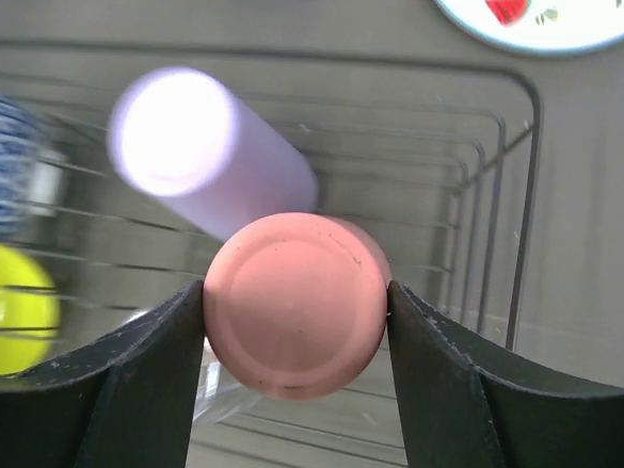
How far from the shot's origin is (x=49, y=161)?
0.966ft

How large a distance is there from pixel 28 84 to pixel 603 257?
1.675 ft

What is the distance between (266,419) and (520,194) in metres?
0.250

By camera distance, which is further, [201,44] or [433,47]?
[201,44]

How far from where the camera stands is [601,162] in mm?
299

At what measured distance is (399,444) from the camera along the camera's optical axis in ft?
0.958

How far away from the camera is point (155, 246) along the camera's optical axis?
345 millimetres

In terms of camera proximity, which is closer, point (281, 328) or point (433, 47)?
point (281, 328)

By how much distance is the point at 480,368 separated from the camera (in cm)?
7.6

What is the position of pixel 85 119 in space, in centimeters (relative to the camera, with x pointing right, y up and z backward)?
(-20.6, 10.4, -37.6)

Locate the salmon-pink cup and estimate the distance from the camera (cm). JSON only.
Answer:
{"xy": [294, 305], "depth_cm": 12.8}

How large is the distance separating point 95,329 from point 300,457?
0.638 feet

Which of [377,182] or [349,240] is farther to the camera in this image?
[377,182]

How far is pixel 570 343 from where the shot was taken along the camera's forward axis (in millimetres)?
284

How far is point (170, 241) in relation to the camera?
1.128 feet

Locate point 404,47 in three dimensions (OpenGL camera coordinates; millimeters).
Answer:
(75, 151, -336)

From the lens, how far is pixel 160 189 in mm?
184
